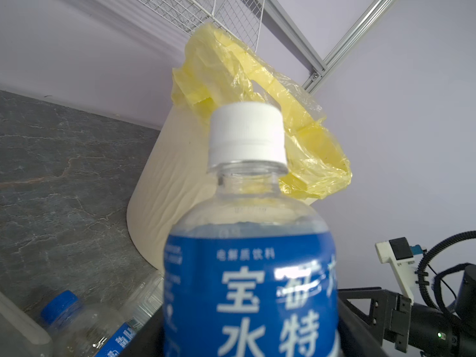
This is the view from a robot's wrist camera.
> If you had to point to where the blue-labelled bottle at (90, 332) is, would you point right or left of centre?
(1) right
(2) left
2
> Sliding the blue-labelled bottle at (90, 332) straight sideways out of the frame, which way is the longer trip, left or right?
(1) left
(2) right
2
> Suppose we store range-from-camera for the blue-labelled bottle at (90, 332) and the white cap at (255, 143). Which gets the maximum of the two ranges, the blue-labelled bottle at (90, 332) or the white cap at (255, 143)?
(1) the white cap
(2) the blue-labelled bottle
2
